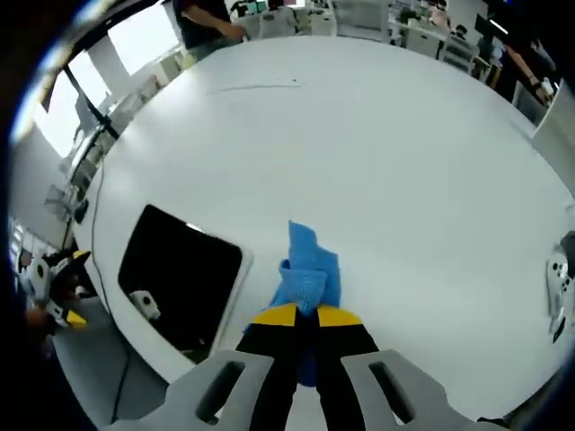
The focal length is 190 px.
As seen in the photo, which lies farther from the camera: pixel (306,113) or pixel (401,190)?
It's pixel (306,113).
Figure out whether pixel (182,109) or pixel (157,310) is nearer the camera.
That's pixel (157,310).
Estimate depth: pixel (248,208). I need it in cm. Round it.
Looks like 23 centimetres.
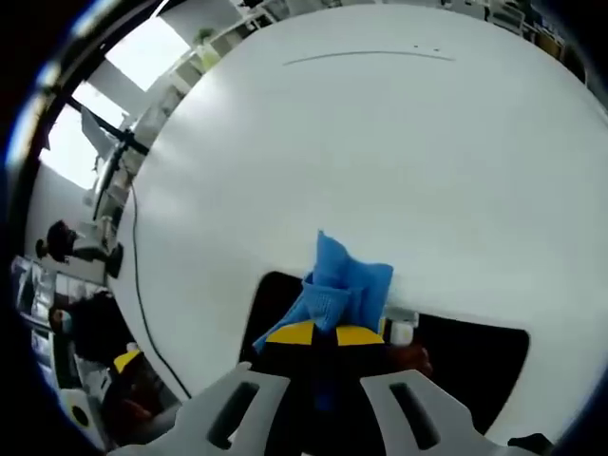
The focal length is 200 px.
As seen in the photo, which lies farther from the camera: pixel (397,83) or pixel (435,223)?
It's pixel (397,83).
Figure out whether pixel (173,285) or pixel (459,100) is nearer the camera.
That's pixel (459,100).
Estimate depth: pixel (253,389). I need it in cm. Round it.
Looks like 5 centimetres.
